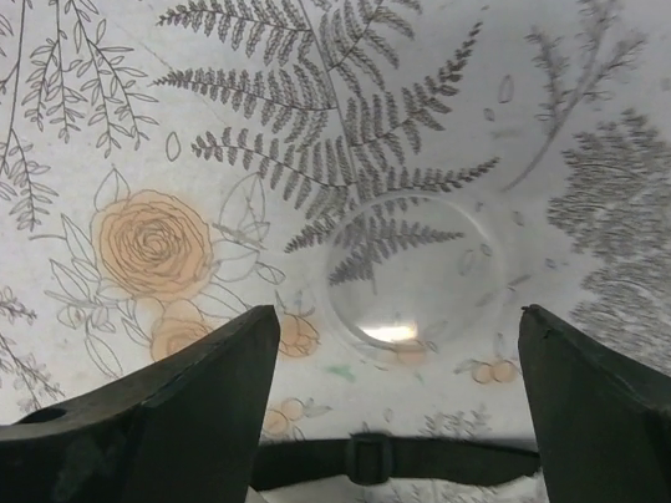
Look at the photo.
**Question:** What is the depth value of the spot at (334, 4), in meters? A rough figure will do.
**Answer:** That's 0.16 m.

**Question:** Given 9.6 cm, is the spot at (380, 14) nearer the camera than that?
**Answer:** No.

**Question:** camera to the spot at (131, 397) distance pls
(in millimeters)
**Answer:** Estimated at 87 mm.

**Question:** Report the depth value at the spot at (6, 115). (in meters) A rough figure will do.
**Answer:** Close to 0.18 m.

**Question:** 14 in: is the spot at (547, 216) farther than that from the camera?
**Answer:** No.

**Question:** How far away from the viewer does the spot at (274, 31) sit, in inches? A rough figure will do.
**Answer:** Its depth is about 7 in.

